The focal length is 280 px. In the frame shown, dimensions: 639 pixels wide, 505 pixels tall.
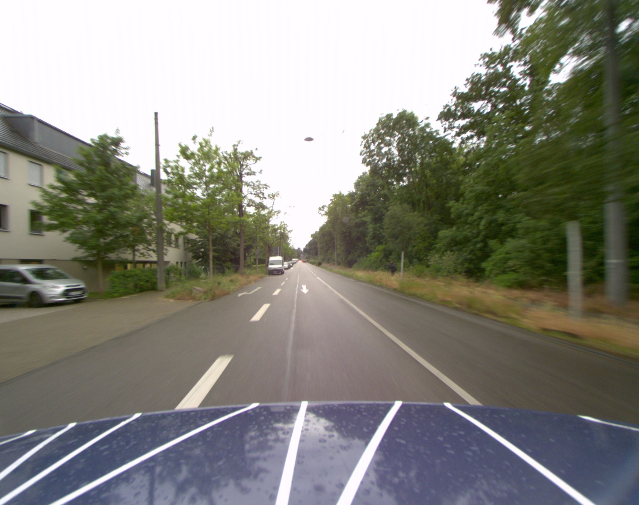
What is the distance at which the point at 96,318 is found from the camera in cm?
862

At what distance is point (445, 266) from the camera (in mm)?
21651

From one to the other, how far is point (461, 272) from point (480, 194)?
5912 mm

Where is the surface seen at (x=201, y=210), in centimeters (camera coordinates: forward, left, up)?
(1626, 703, 246)

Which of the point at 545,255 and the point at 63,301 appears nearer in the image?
the point at 63,301

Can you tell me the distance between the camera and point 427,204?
112 feet

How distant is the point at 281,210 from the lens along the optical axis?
4473 cm

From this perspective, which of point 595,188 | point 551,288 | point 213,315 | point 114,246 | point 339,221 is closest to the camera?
point 595,188

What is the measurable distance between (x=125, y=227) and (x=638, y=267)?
2206 centimetres

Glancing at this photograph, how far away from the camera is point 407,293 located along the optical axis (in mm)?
13563

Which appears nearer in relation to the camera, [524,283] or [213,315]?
[213,315]

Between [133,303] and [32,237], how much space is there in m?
9.30

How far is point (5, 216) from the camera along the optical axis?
1555 centimetres

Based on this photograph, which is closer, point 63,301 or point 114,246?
point 63,301

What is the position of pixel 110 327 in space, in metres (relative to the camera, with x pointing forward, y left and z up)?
(7.60, 6.02, -2.15)

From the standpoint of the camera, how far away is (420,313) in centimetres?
936

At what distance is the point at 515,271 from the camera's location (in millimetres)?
17270

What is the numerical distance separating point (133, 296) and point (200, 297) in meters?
4.47

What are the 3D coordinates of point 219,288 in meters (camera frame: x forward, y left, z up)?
(13.70, 5.08, -1.84)

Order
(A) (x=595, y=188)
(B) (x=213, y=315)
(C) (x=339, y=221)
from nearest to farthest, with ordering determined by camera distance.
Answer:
(A) (x=595, y=188)
(B) (x=213, y=315)
(C) (x=339, y=221)

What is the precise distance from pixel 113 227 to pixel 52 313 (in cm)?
476

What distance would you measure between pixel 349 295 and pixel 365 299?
4.74ft

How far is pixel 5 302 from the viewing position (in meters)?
10.6
